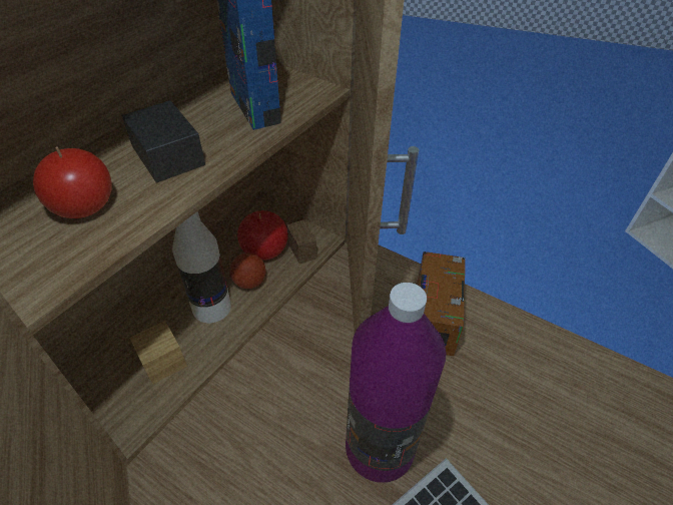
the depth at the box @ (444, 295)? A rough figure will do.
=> 72 cm.
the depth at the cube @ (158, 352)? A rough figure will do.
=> 66 cm.
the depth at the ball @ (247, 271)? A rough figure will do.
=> 76 cm.
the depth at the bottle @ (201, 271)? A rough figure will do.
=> 67 cm.
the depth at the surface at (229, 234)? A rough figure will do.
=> 89 cm.
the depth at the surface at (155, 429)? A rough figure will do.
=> 64 cm.
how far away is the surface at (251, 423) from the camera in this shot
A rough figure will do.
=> 66 cm.
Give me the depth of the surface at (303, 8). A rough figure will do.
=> 64 cm.
